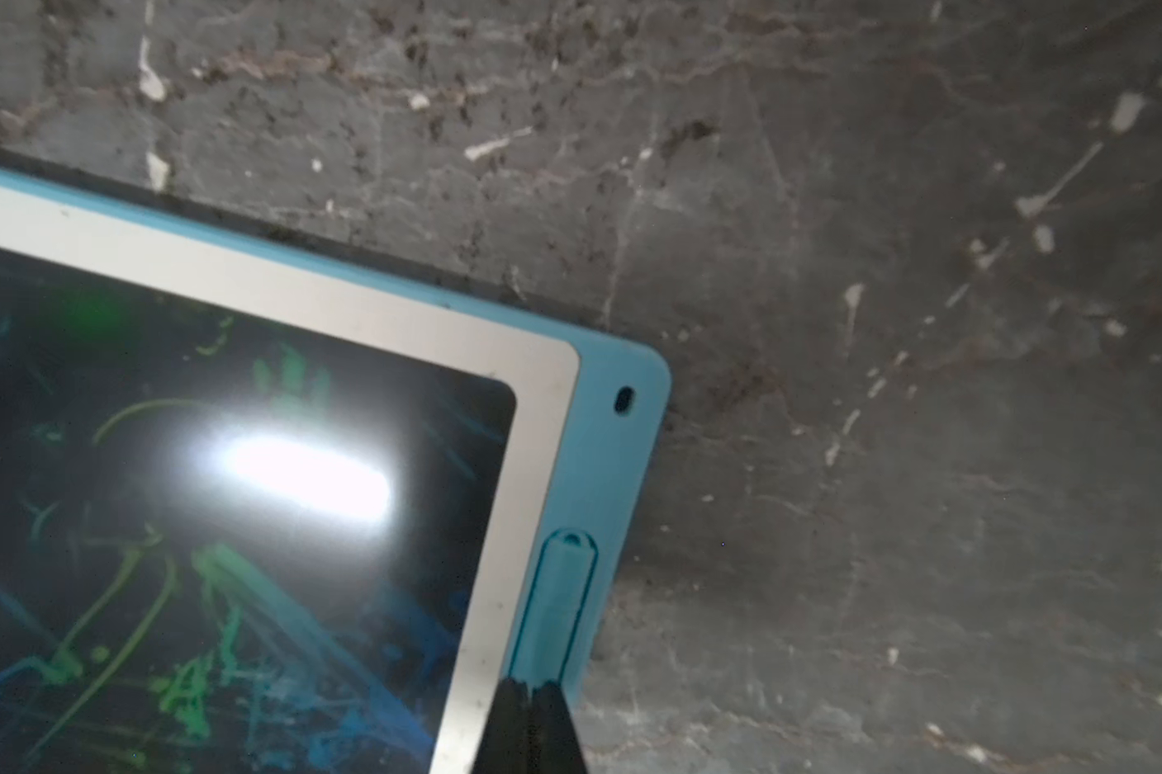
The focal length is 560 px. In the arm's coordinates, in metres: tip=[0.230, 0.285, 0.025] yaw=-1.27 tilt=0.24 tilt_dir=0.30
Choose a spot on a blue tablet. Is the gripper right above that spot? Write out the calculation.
Blue tablet: pixel (201, 493)
Where the gripper would land: (549, 659)
Gap right in the image ~ -0.062 m
Gap up in the image ~ 0.031 m
Image right, in the arm's axes = (cos(yaw), sin(yaw)) = (cos(-1.27), sin(-1.27)) = (0.296, -0.955)
Image up, in the arm's axes = (-sin(yaw), cos(yaw)) = (0.955, 0.296)
Move = gap right * image right + gap up * image up = -0.062 * (0.296, -0.955) + 0.031 * (0.955, 0.296) = (0.011, 0.068) m
Target = tip + move = (0.230, 0.285) + (0.011, 0.068) = (0.241, 0.353) m
Length of the move = sqrt(0.011**2 + 0.068**2) = 0.069 m
Lined up (within 0.02 m)? 0.069 >= 0.02, so no
